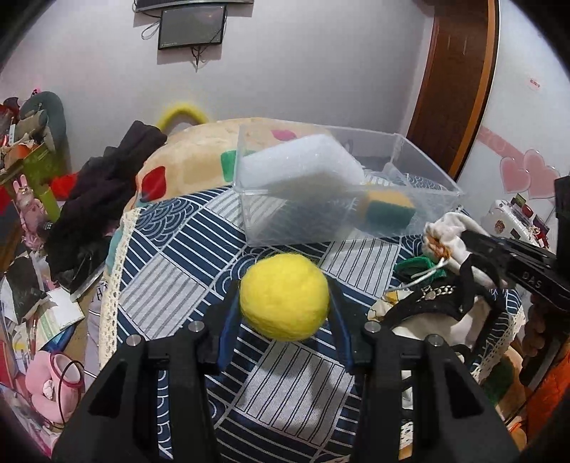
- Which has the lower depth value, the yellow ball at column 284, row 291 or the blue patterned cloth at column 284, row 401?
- The yellow ball
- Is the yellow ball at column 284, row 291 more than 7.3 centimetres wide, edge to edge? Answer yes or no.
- No
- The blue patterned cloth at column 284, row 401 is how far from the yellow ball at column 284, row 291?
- Approximately 10.0 centimetres
